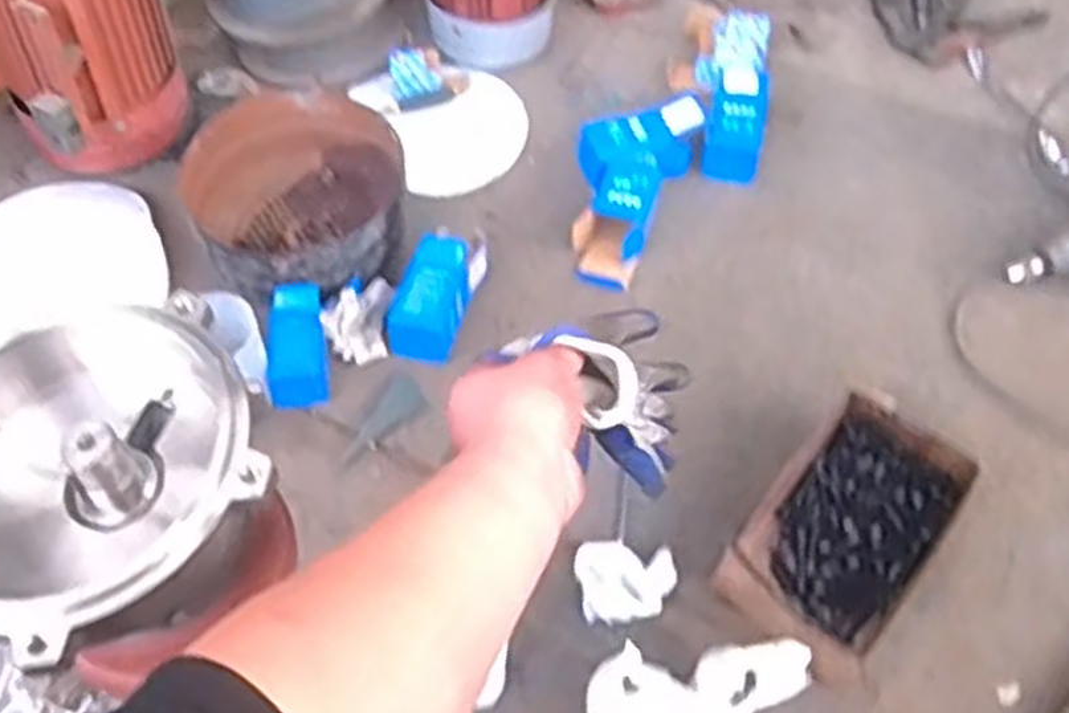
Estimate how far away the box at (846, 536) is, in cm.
94.2
